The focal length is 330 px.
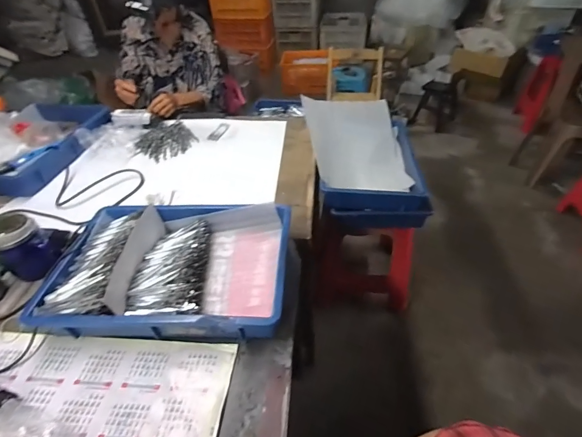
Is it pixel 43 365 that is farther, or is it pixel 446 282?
pixel 446 282

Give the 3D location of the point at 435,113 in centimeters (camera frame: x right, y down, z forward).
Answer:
(113.8, -82.7, 255.6)

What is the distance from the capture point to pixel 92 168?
1063 mm

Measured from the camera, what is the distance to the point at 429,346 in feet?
4.165

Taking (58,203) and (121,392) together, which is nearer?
(121,392)

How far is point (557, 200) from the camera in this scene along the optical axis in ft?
6.076

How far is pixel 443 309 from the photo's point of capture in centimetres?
138.4

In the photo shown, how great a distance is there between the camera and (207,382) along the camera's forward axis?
1.842 feet

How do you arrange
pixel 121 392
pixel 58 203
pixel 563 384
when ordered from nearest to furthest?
1. pixel 121 392
2. pixel 58 203
3. pixel 563 384

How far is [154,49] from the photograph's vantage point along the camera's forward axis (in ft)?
4.464

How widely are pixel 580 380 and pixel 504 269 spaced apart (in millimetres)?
499

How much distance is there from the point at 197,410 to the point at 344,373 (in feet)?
2.447

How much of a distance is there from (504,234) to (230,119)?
1730 millimetres

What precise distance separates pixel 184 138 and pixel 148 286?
66.4 cm

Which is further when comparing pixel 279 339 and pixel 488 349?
pixel 488 349

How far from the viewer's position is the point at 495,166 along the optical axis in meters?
2.154

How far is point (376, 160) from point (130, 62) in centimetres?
108.9

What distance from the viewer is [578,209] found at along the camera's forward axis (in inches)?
65.27

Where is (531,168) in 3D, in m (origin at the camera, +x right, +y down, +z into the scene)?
(1.484, -0.310, 1.988)

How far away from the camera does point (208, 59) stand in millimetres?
1382

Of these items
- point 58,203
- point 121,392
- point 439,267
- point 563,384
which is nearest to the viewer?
point 121,392

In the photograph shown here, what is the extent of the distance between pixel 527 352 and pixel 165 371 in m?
1.289

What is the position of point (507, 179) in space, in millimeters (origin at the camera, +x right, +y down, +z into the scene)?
(1375, -251, 2054)
